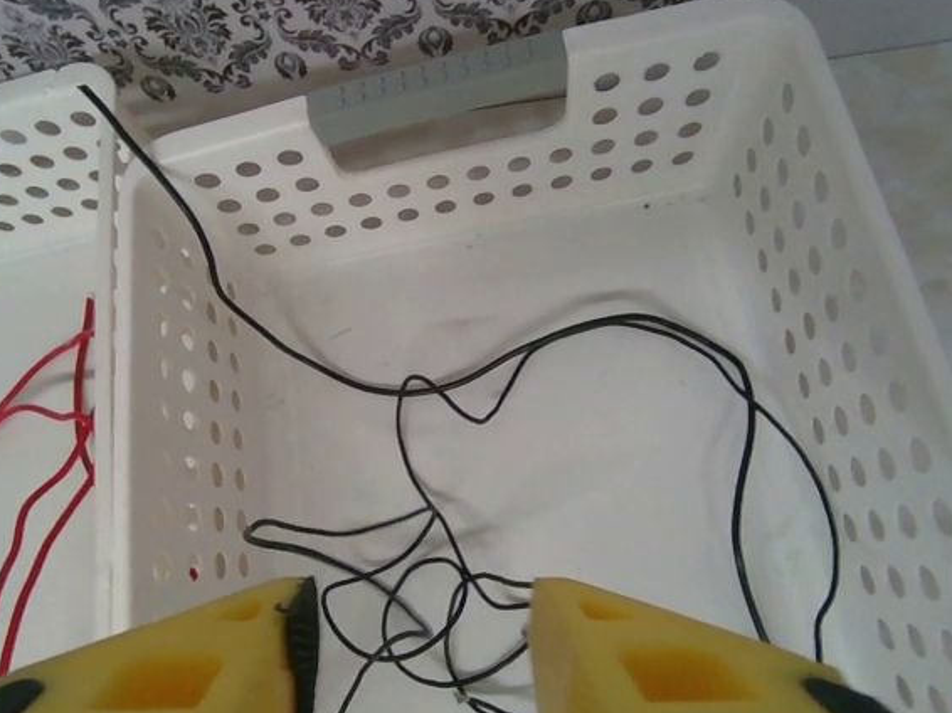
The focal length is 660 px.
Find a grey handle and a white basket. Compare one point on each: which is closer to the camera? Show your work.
Grey handle: pixel (522, 68), depth: about 19.4 cm
White basket: pixel (700, 192), depth: about 25.0 cm
Depths: 19.4 < 25.0
Answer: grey handle
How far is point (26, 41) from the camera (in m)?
0.250
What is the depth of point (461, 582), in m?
0.231
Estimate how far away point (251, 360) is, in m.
0.260
